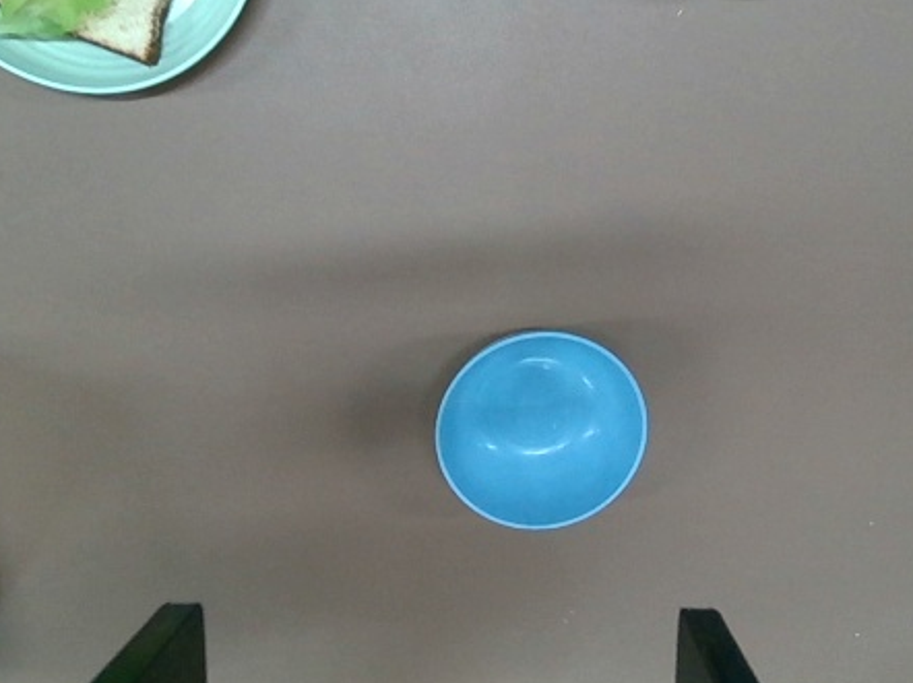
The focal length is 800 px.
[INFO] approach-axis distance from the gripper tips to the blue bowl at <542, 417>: 15 inches
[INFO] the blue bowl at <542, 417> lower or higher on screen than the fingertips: Higher
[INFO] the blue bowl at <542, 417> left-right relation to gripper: Right
